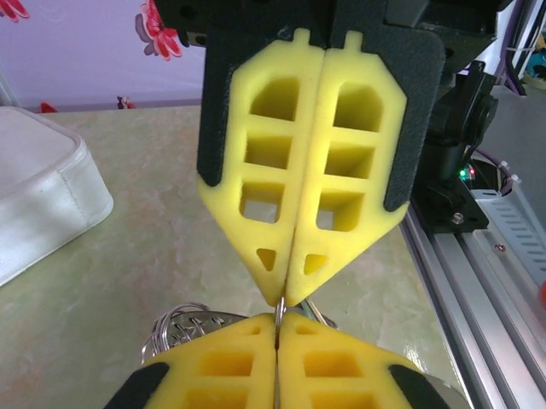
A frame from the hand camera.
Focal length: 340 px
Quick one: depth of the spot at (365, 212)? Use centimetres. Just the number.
8.1
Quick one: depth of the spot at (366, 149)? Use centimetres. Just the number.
7.9
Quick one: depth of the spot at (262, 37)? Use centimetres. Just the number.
7.3
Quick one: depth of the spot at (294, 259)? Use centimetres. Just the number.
8.3
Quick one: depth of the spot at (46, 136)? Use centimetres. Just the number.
39.5
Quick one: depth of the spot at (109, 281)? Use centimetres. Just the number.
34.2
